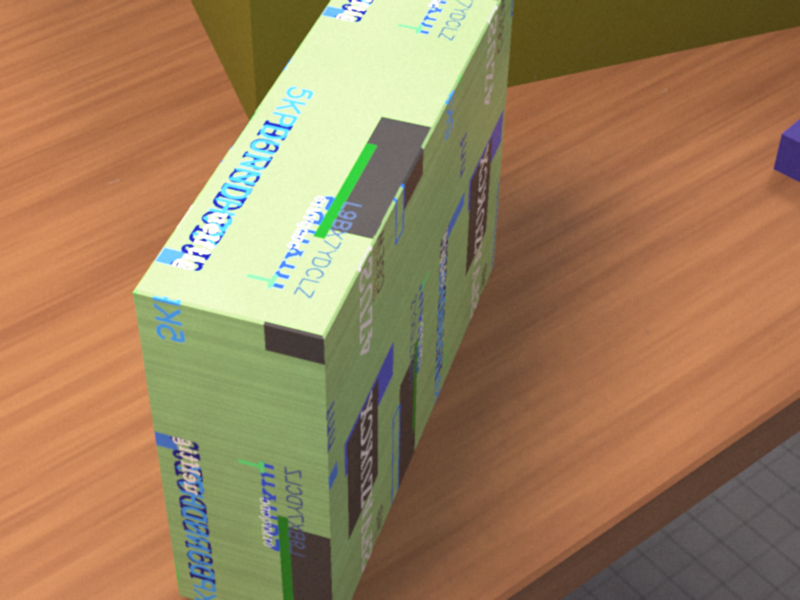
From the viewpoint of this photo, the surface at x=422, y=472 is five hundred sixty-two millimetres away.
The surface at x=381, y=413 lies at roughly four hundred ninety-seven millimetres from the camera.
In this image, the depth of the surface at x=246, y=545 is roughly four hundred eighty-five millimetres.
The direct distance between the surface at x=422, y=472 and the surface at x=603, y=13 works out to two hundred eighty-six millimetres.
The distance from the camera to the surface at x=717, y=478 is five hundred eighty-seven millimetres.
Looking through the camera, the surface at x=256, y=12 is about six hundred sixty-two millimetres away.
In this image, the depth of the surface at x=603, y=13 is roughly seven hundred thirty-four millimetres.
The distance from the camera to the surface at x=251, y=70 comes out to six hundred eighty-eight millimetres.
